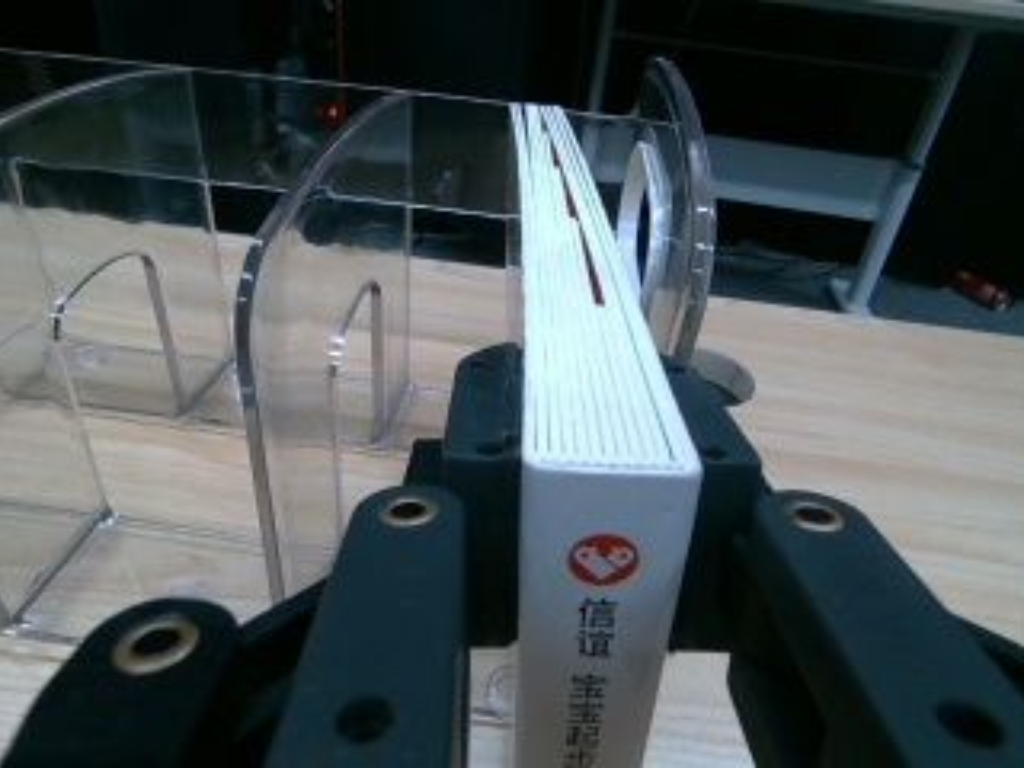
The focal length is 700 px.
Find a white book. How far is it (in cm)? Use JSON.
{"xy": [590, 385], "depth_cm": 8.3}
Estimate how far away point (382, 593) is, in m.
0.06
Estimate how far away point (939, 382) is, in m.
0.35
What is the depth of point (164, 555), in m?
0.22
